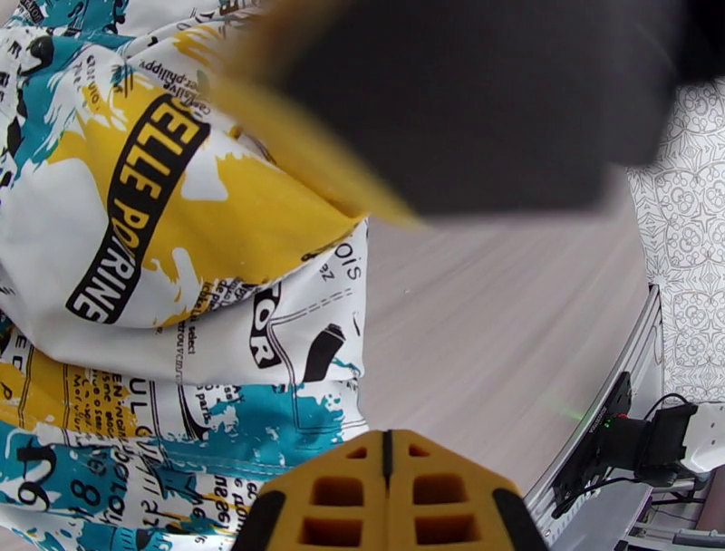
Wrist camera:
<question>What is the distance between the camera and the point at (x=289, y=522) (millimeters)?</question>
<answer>52 millimeters from the camera.</answer>
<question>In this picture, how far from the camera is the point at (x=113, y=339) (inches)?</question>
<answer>Roughly 4.2 inches from the viewpoint.</answer>
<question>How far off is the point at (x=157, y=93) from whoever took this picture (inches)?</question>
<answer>3.2 inches or so.</answer>
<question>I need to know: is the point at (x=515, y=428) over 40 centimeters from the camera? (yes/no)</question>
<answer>no</answer>
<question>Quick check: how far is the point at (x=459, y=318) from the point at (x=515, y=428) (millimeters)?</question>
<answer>Somewhere around 119 millimeters.</answer>
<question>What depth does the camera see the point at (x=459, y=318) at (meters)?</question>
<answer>Around 0.243 meters.</answer>
